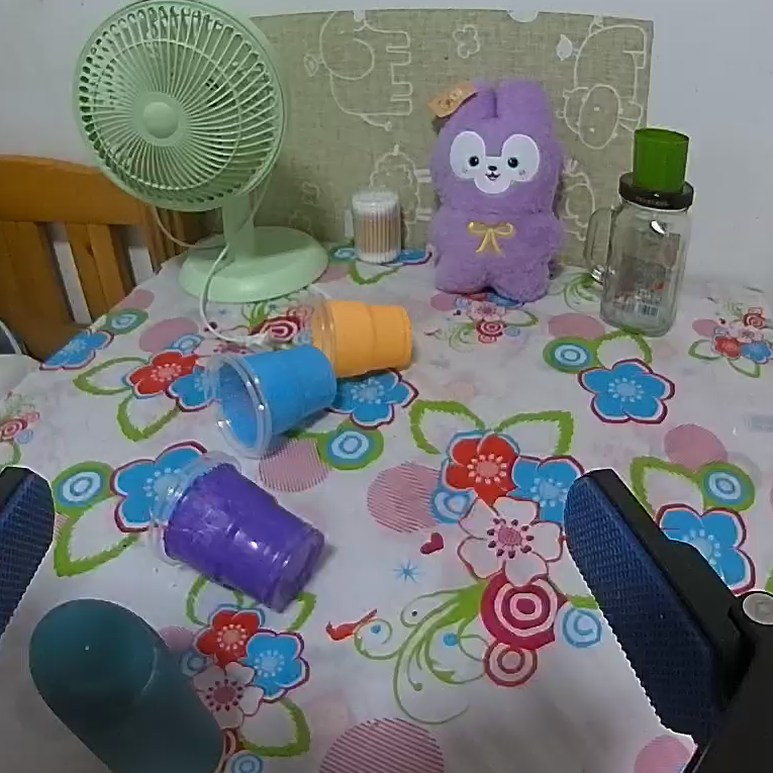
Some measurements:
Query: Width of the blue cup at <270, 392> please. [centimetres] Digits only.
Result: 6.1
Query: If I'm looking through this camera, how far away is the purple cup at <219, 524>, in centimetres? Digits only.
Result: 31.9
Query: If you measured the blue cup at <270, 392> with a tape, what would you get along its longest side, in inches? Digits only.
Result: 3.7
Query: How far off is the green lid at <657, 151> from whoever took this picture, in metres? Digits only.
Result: 0.467
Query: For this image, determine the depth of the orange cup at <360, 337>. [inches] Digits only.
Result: 19.4
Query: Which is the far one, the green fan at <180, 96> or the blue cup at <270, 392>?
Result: green fan
